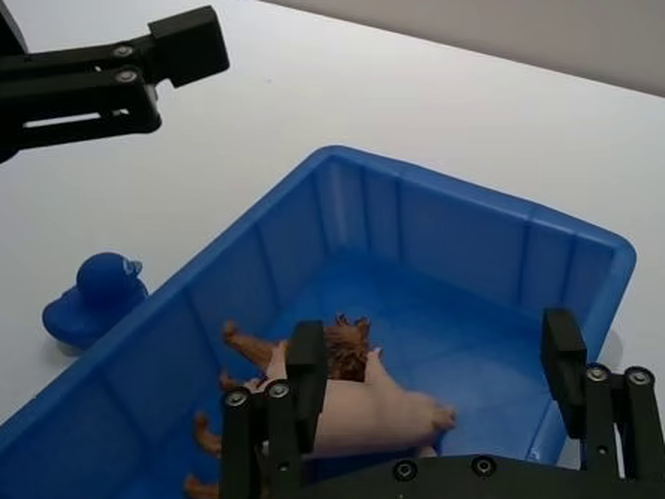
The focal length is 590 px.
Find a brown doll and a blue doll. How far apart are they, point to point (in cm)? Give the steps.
Brown doll: pixel (342, 345), depth: about 27.5 cm
Blue doll: pixel (90, 294), depth: about 30.5 cm
Difference in the image plane: about 13.6 cm
Depth difference = 30.5 - 27.5 = 3.0 cm
Distance = sqrt(difference in the image plane^2 + depth difference^2) = sqrt(13.6^2 + 3.0^2) = 13.9 cm
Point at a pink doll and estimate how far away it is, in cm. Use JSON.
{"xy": [375, 411], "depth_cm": 24.1}
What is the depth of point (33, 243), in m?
0.384
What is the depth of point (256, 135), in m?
0.463
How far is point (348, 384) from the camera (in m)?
0.249
